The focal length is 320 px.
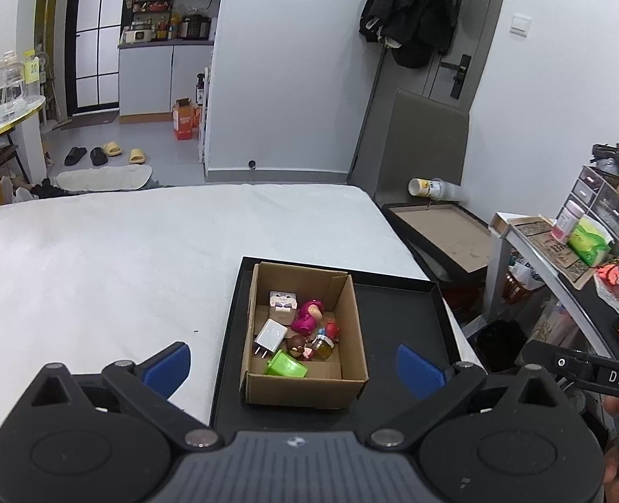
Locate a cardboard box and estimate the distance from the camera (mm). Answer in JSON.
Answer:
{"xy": [351, 320], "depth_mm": 458}

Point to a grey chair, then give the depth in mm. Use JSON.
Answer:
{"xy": [422, 145], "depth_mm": 1042}

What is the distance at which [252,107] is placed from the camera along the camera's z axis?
162.9 cm

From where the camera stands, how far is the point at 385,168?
103.0 cm

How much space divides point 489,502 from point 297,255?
65.1 cm

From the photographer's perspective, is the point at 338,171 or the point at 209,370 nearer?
the point at 209,370

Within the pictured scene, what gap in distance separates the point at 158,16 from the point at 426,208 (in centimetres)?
291.2

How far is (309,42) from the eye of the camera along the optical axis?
1451mm

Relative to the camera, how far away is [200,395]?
0.40 metres

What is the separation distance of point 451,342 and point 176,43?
110.90 inches

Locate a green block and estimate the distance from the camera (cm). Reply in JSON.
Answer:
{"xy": [286, 364], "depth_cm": 40.6}

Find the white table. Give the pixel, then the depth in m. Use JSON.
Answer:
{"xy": [106, 261], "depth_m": 0.555}

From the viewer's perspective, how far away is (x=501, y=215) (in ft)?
1.78

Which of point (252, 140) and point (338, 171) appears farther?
point (338, 171)

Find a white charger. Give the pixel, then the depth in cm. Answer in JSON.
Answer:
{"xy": [271, 334], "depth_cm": 47.2}

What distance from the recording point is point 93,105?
2497 mm

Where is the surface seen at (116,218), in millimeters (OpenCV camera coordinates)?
(-461, -86, 664)

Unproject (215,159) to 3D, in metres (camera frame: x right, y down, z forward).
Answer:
(-0.553, -0.551, 1.788)

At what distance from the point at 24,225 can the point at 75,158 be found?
1.54 m

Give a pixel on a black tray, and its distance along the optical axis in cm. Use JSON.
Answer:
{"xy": [406, 317], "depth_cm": 59.3}

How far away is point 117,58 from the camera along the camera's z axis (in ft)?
7.50

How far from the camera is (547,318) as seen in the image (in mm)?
681
